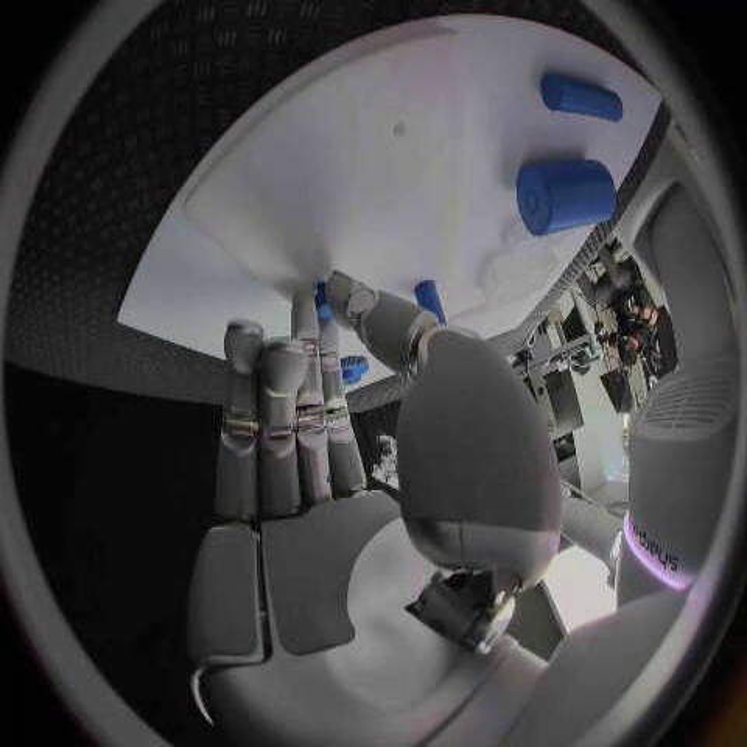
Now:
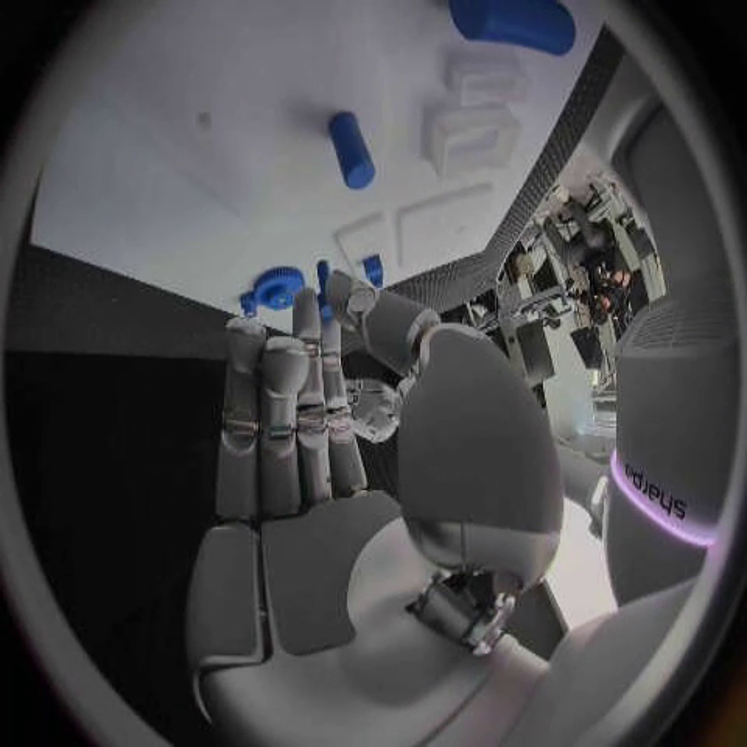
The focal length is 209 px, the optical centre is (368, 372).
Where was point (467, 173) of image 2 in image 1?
[522, 257]
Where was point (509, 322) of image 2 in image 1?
[538, 372]
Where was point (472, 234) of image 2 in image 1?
[515, 309]
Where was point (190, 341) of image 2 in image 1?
[216, 401]
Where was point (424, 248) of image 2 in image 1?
[466, 326]
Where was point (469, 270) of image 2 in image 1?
[505, 336]
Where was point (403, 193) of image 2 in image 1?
[454, 281]
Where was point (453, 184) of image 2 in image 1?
[506, 268]
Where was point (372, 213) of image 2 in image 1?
hidden
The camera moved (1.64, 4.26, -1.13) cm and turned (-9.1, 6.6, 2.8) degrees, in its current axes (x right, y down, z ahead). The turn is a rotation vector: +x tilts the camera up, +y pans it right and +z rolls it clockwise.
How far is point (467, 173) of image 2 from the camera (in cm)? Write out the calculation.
Match in image 1: (522, 257)
Lens distortion: too large to triangulate
Estimated depth: about 14.5 cm
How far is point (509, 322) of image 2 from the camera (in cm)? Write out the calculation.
Match in image 1: (538, 372)
Lens distortion: too large to triangulate
Estimated depth: about 111.3 cm
